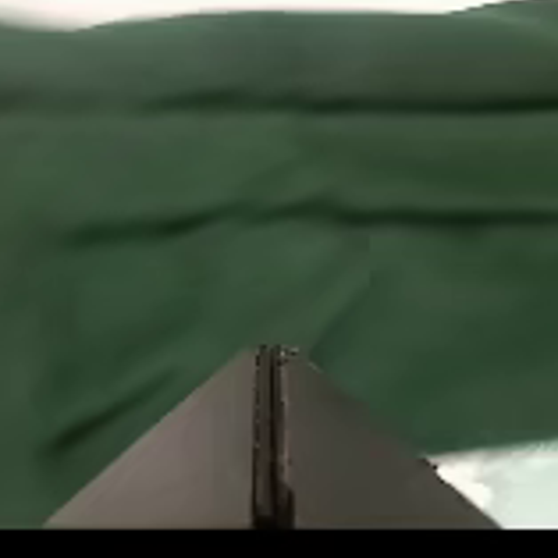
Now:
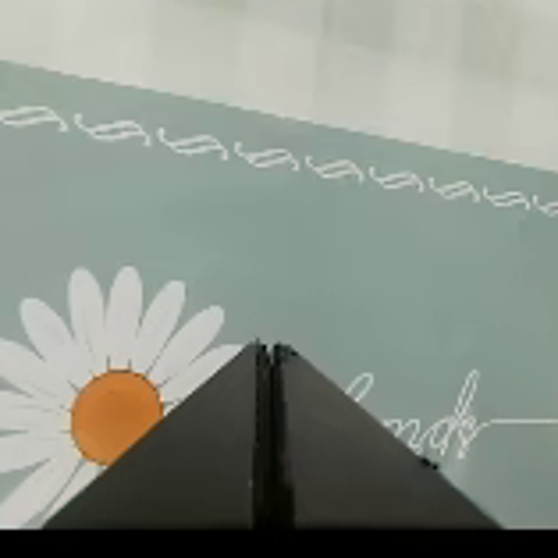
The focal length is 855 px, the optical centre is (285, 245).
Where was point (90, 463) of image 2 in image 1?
out of view
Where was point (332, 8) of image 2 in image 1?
out of view
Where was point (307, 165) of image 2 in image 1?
out of view
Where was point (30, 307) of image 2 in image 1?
out of view
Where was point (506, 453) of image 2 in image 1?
out of view
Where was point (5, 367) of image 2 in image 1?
out of view
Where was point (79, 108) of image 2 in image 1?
out of view
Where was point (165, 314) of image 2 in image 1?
out of view
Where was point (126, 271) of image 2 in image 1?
out of view
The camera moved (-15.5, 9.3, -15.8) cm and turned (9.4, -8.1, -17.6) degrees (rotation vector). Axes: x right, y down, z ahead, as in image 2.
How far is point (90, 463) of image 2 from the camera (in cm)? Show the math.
In image 1: out of view, so can't triangulate
Estimated depth ≈ 33.3 cm
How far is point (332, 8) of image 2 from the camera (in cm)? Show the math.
In image 1: out of view, so can't triangulate
Estimated depth ≈ 38.4 cm
